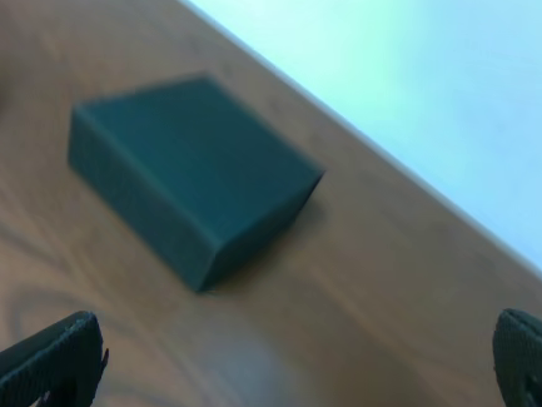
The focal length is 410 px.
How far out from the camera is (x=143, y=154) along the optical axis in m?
0.37

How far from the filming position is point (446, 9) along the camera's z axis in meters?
0.60

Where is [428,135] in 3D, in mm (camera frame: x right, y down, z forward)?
(274, -117, 689)

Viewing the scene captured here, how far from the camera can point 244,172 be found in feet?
1.34

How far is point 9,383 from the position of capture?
0.225ft

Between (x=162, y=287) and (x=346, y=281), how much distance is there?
21.2 cm

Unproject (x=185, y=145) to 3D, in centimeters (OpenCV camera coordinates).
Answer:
(-8.3, -5.7, 40.3)

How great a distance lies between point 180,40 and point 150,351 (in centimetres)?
54.8

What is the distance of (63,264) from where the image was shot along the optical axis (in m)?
0.37

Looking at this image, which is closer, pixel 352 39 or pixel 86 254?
pixel 86 254

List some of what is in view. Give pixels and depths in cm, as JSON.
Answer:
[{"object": "box", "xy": [190, 169], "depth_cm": 38.4}]

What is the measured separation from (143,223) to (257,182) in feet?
0.38

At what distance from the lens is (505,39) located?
57.6 centimetres

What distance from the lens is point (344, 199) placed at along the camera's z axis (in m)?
0.58

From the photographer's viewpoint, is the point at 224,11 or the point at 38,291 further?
the point at 224,11

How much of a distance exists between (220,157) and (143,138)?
0.07 m

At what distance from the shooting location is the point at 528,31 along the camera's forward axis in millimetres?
555
